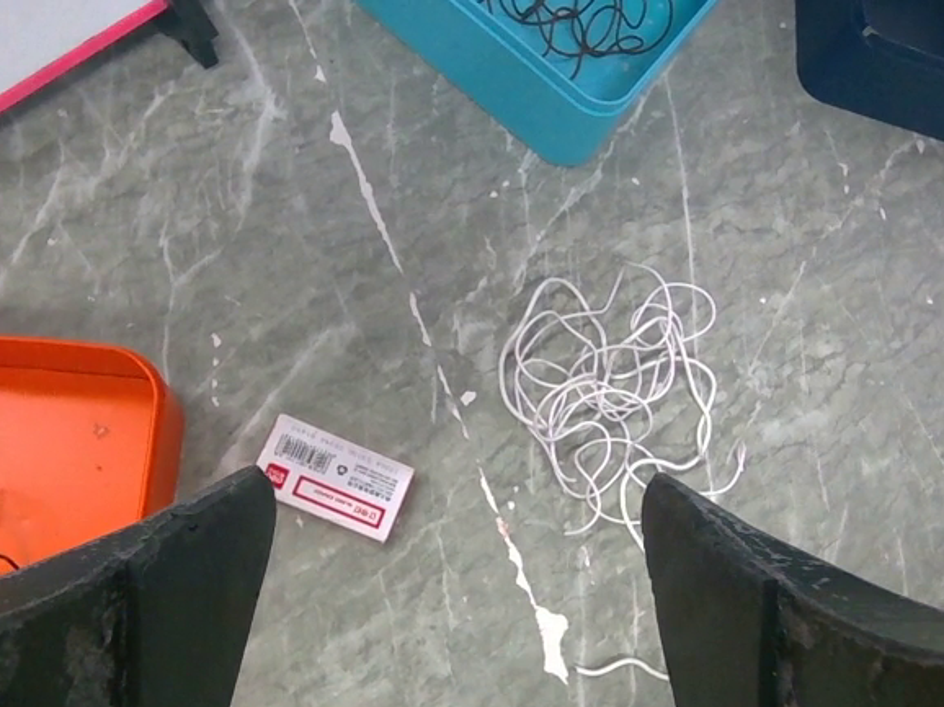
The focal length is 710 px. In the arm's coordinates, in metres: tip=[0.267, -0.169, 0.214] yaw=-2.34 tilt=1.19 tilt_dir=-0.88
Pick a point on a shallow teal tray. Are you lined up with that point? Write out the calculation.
Shallow teal tray: pixel (561, 110)
Where the gripper would land, going straight down: (357, 546)
Error right in the image ~ 0.089 m
Error up in the image ~ 0.231 m
Image right, in the arm's axes = (cos(yaw), sin(yaw)) = (cos(-2.34), sin(-2.34)) = (-0.696, -0.718)
Image up, in the arm's axes = (-sin(yaw), cos(yaw)) = (0.718, -0.696)
Move = error right * image right + error up * image up = 0.089 * (-0.696, -0.718) + 0.231 * (0.718, -0.696) = (0.104, -0.225) m
Target = tip + move = (0.267, -0.169) + (0.104, -0.225) = (0.371, -0.394) m
Length of the move = sqrt(0.104**2 + (-0.225)**2) = 0.248 m
Lined up (within 0.02 m)? 0.248 >= 0.02, so no
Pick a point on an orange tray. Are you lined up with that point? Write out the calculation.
Orange tray: pixel (36, 423)
Where the gripper would land, going straight down: (357, 546)
Error right in the image ~ -0.147 m
Error up in the image ~ 0.048 m
Image right, in the arm's axes = (cos(yaw), sin(yaw)) = (cos(-2.34), sin(-2.34)) = (-0.696, -0.718)
Image up, in the arm's axes = (-sin(yaw), cos(yaw)) = (0.718, -0.696)
Move = error right * image right + error up * image up = -0.147 * (-0.696, -0.718) + 0.048 * (0.718, -0.696) = (0.137, 0.072) m
Target = tip + move = (0.267, -0.169) + (0.137, 0.072) = (0.404, -0.097) m
Length of the move = sqrt(0.137**2 + 0.072**2) = 0.155 m
Lined up (within 0.02 m)? 0.155 >= 0.02, so no
